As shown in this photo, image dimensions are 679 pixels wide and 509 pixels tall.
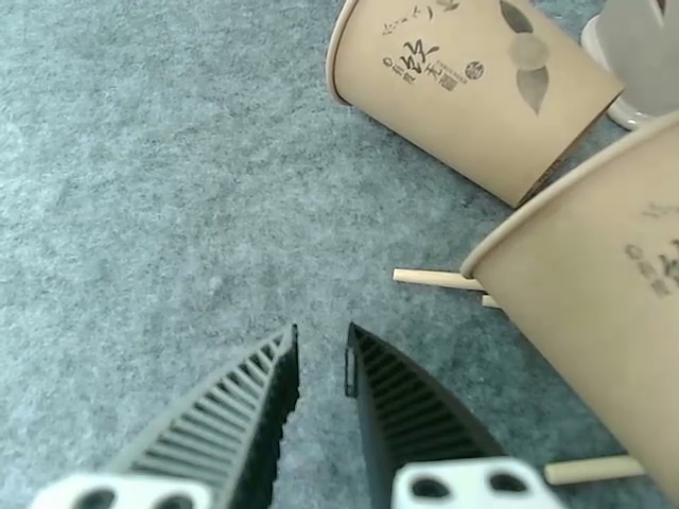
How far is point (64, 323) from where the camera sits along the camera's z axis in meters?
0.16

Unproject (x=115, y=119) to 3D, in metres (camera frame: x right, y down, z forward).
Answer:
(-0.081, -0.049, 0.185)

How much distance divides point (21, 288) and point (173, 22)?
0.12m

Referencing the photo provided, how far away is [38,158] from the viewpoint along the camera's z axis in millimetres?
179

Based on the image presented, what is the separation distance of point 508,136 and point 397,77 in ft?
0.12

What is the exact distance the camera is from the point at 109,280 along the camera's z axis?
0.16 metres

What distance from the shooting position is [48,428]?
0.15 meters

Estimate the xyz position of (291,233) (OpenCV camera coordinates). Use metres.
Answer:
(-0.012, -0.004, 0.168)

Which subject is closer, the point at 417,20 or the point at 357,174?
the point at 417,20

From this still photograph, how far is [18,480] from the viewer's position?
0.475 feet

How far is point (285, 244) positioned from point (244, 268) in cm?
1.6

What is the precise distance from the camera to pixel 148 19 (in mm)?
200

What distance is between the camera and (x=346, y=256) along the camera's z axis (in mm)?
165

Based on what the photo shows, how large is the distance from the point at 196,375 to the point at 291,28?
0.463 feet

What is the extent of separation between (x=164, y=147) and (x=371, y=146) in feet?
0.25

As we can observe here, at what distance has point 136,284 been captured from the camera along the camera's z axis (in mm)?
163

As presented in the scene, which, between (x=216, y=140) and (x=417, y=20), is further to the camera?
(x=216, y=140)

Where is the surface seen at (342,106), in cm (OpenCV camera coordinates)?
(0.6, -5.4, 18.5)

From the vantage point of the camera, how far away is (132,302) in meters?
0.16
